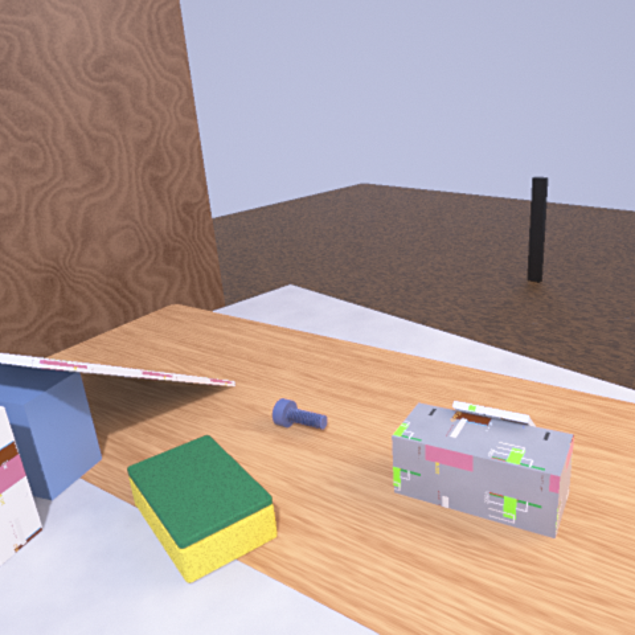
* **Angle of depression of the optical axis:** 22 degrees
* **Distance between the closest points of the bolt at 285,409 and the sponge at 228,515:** 6.4 cm
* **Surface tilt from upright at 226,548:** 0 degrees
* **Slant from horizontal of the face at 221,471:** 0 degrees
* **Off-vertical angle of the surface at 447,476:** 0 degrees
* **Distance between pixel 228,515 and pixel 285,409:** 14.3 cm
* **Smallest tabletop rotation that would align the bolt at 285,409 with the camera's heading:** 57 degrees
